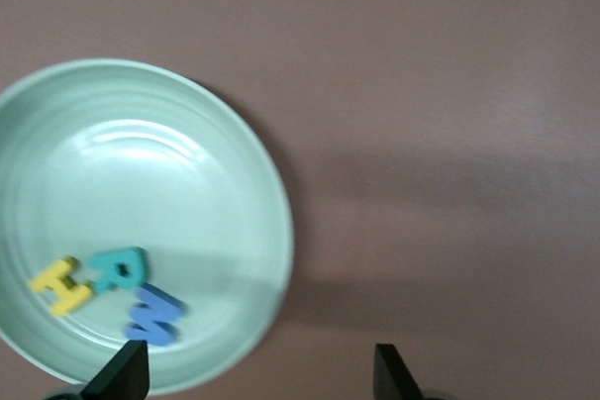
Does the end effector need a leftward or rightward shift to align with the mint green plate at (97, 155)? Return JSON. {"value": "left"}
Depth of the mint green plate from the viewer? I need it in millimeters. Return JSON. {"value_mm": 234}
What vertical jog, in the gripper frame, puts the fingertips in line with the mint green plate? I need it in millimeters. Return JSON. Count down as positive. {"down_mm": -93}
